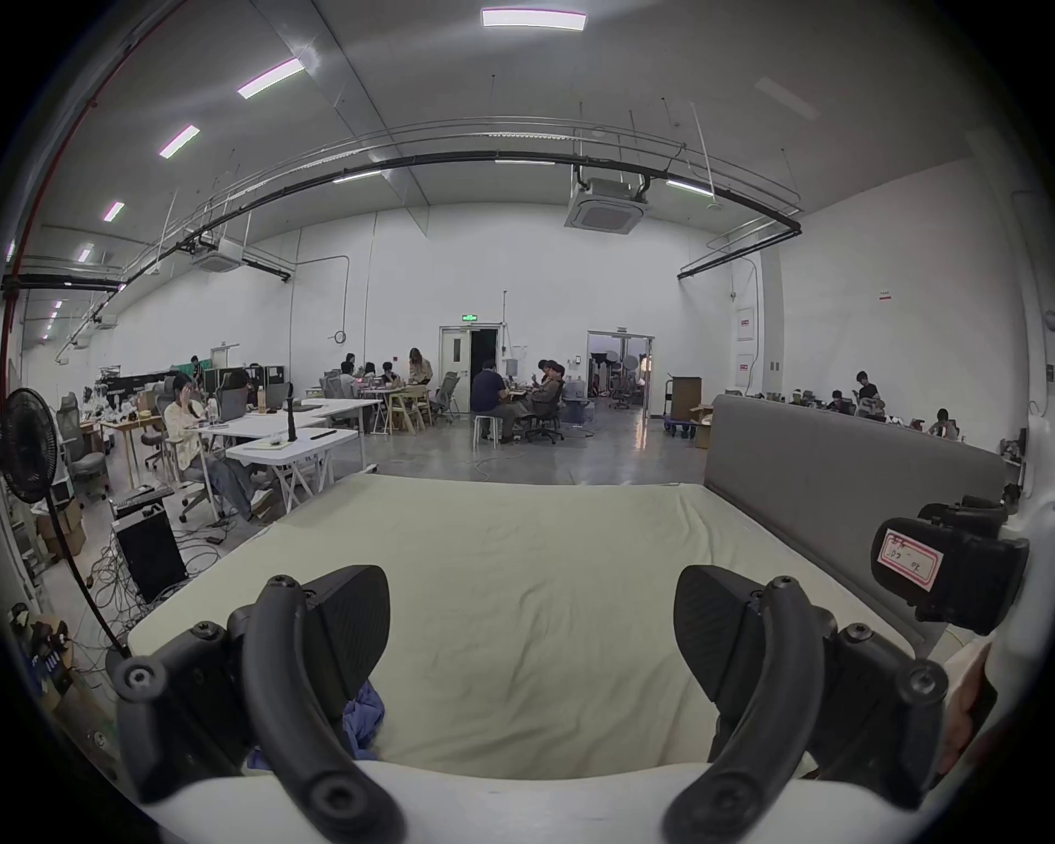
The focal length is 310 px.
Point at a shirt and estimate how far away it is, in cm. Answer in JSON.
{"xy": [489, 382], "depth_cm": 412.7}
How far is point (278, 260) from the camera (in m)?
6.295
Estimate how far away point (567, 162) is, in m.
2.820
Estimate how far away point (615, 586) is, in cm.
77.8
